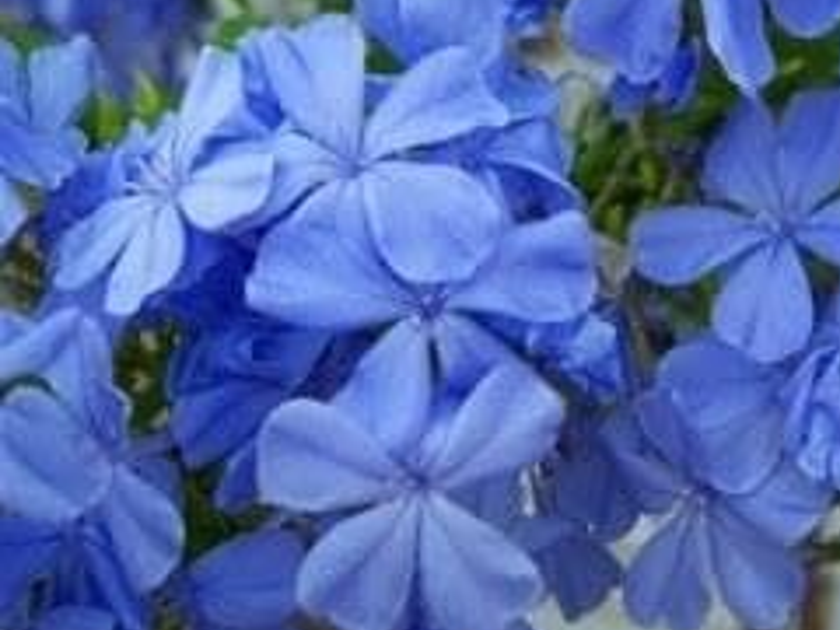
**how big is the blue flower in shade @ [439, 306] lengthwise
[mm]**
29 millimetres

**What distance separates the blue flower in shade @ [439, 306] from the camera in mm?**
417 millimetres

